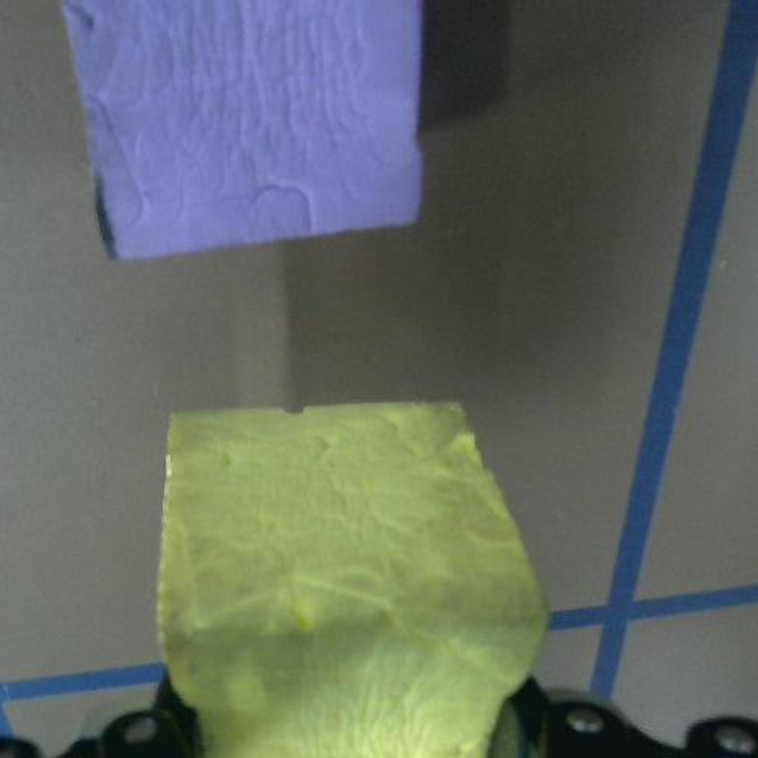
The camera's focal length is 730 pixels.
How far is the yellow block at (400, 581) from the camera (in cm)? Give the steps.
Actual size ≈ 6.3 cm
Endpoints: (160, 581), (536, 581)
Size in the image = 536 - 160 = 376 px
Distance = focal length × actual size / size in the image = 730 × 6.3 / 376 = 12.2 cm
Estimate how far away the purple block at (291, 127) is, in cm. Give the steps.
Actual size ≈ 5.5 cm
Endpoints: (88, 129), (415, 126)
Size in the image = √((415 - 88)² + (129 - 126)²) = 327 px
Distance = focal length × actual size / size in the image = 730 × 5.5 / 327 = 12.3 cm
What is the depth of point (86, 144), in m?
0.177
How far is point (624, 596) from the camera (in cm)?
27.2
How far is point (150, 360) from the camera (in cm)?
20.8
